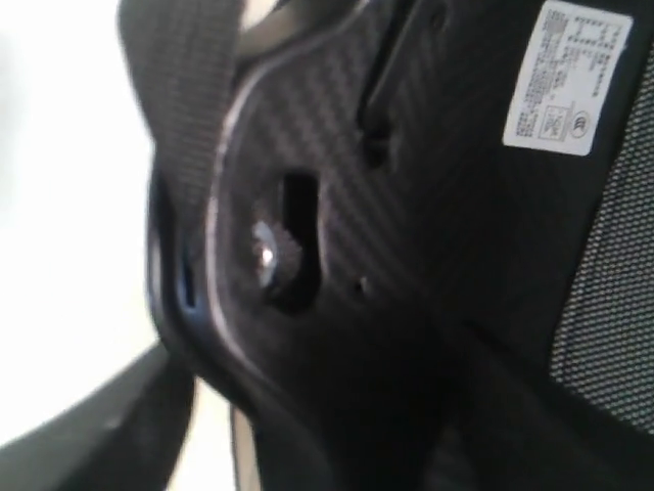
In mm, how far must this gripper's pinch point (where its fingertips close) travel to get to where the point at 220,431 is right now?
141

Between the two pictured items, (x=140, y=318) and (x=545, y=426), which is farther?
(x=140, y=318)

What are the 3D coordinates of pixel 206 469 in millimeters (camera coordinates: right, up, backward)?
(-56, -115, -241)

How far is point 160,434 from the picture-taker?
0.10 metres

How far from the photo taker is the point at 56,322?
0.824ft

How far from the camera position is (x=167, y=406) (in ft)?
0.35

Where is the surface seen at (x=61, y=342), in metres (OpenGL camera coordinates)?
(-0.131, -0.058, -0.253)

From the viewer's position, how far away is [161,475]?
0.11 meters

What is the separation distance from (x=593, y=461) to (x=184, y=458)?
218 mm

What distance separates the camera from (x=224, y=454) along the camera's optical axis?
9.34 inches

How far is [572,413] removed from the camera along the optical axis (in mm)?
80

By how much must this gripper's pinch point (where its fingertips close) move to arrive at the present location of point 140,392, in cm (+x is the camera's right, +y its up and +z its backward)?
(-3.4, 0.1, 2.6)

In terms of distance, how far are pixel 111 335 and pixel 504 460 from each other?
0.20 metres

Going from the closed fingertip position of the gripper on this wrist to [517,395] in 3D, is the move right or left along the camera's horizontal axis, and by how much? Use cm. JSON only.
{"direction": "right", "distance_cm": 3.6}

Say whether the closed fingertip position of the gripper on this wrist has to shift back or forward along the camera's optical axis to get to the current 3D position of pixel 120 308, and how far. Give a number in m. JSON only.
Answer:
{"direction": "forward", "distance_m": 0.121}

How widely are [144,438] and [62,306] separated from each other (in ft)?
0.59

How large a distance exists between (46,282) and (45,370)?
0.05 meters

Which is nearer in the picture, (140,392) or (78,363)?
(140,392)

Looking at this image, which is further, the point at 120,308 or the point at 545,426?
the point at 120,308

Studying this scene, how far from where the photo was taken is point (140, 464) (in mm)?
95

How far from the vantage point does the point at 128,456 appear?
8.9 centimetres

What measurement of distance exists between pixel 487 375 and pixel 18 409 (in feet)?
0.84

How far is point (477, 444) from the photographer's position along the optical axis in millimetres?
111

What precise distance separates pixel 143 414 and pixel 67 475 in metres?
0.03

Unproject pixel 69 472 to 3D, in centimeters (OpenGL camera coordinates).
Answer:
(-3.4, -3.3, -6.8)
